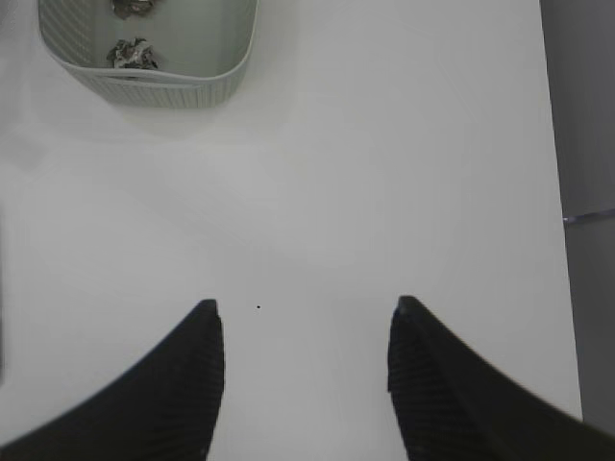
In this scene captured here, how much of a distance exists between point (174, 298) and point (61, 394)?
0.112m

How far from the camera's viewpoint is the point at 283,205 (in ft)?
1.405

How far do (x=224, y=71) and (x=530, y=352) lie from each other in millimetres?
387

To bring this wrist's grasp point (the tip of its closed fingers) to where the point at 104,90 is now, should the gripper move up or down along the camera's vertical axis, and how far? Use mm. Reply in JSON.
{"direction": "up", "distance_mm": 121}

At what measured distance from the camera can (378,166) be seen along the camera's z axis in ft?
1.468

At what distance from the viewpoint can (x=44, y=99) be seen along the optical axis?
41.1 cm

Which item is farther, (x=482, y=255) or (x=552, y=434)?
(x=482, y=255)

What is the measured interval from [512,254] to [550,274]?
0.042 meters

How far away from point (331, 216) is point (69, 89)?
10.06 inches

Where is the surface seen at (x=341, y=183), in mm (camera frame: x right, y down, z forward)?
(30, -27, 440)

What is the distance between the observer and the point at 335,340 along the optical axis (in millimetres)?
417

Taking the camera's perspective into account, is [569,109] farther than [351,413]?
Yes

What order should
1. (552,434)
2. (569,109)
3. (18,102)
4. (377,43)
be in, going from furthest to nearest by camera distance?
(569,109), (377,43), (18,102), (552,434)

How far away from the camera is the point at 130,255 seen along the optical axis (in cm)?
40.1

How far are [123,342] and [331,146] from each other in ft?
0.814

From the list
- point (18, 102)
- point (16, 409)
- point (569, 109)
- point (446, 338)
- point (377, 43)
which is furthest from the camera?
point (569, 109)

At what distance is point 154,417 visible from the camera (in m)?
0.069

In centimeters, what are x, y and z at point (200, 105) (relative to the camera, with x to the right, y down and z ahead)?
(-9.4, -9.3, 40.9)

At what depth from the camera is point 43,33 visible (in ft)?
1.084

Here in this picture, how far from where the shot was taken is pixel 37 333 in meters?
0.382

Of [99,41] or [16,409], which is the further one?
[99,41]

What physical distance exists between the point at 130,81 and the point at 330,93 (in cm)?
18.6

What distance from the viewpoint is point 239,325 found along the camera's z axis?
1.334 feet

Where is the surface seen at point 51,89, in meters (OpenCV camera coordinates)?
(-0.224, -0.107, 0.413)

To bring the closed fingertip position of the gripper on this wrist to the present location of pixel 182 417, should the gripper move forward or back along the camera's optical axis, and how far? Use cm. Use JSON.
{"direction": "back", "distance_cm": 4.0}

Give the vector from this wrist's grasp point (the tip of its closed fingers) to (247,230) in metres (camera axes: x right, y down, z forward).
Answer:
(-0.054, -0.010, 0.299)

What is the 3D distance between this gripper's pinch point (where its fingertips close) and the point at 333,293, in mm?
306
